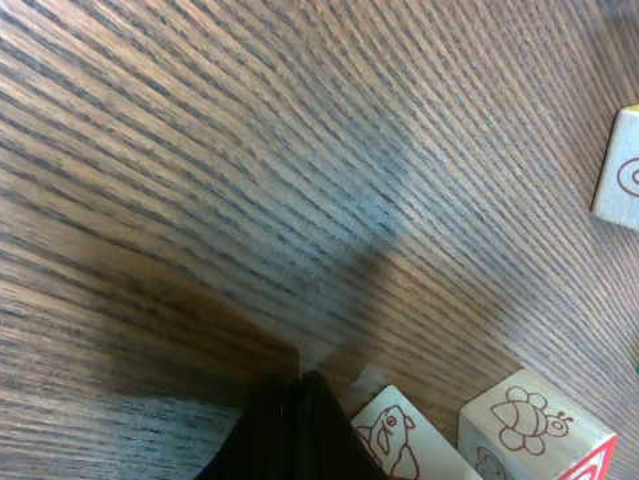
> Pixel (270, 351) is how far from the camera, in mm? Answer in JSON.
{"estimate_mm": 91}
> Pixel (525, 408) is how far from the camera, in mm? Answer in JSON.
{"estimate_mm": 136}
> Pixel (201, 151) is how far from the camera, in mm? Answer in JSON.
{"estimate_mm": 68}
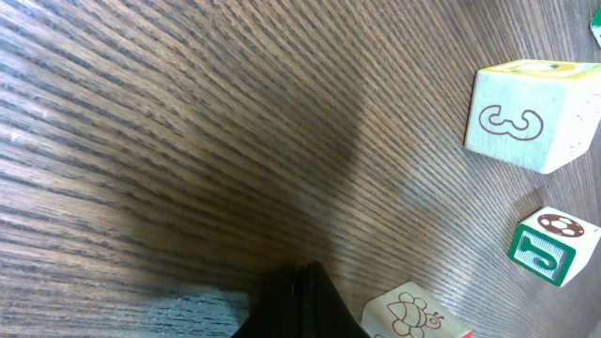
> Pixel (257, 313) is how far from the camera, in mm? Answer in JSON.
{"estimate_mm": 62}
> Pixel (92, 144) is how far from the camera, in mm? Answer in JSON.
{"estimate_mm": 57}
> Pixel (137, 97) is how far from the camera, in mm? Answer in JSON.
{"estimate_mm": 58}
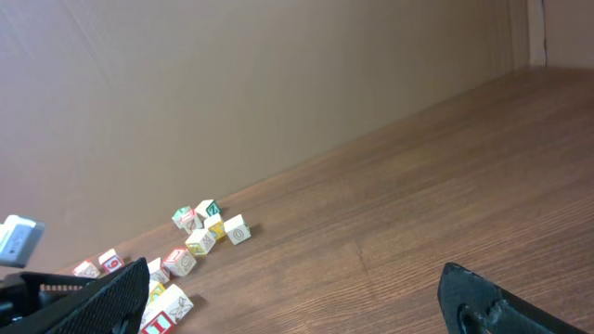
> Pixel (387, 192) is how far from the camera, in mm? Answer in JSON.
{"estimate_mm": 426}
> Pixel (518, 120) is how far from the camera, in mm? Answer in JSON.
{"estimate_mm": 448}
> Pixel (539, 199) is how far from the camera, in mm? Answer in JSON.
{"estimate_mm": 310}
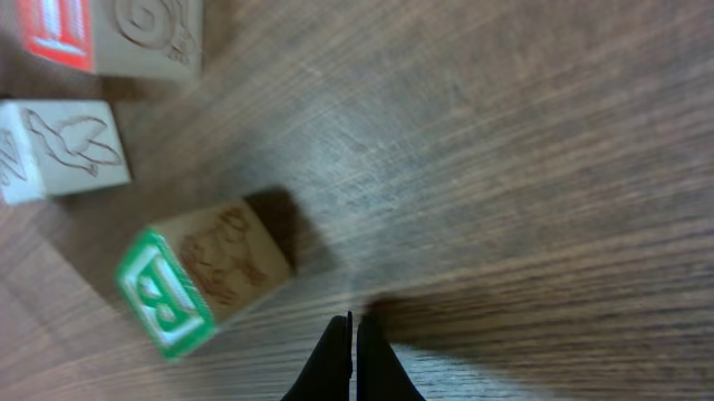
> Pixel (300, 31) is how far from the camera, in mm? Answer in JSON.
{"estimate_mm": 89}
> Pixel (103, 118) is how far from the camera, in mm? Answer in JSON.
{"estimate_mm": 129}
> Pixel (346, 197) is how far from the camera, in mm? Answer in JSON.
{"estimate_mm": 93}
